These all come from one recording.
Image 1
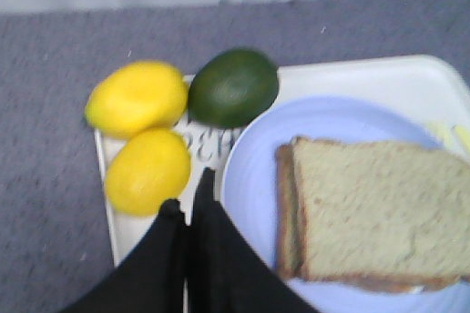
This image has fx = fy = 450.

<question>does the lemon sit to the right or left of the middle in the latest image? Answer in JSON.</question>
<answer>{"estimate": "left"}</answer>
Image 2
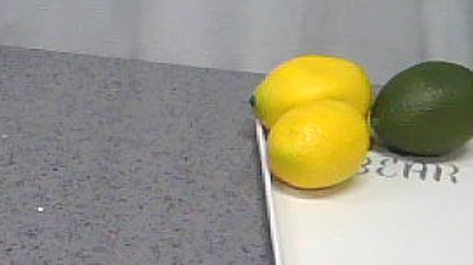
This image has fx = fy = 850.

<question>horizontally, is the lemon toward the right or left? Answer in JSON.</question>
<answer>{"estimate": "right"}</answer>
